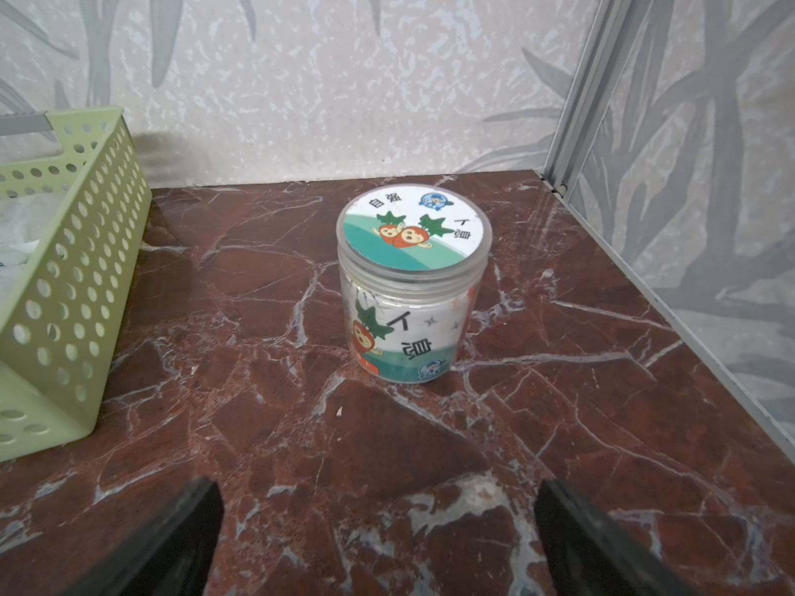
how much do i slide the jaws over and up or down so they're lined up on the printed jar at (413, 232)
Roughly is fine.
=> Shift 2 cm right and 4 cm up.
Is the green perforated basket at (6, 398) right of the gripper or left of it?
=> The answer is left.
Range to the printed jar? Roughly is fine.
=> 18 cm or so.
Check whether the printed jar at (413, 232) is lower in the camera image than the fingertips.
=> No.
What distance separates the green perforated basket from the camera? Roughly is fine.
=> The green perforated basket sits about 15 cm away.
